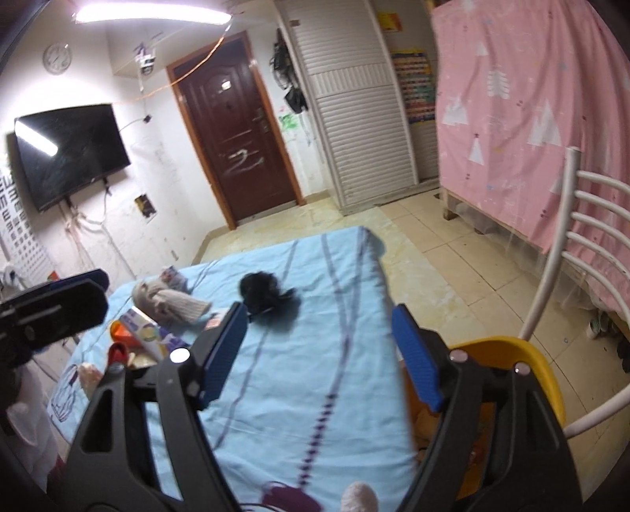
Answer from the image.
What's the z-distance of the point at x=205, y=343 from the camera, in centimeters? 7.6 centimeters
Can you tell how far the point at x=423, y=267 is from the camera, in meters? 1.315 meters
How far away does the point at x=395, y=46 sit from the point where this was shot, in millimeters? 1448 millimeters
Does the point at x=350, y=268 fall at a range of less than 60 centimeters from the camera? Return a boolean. True
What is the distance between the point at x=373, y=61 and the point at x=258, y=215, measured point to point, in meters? 1.984 meters
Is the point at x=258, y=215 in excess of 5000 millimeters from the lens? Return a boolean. False
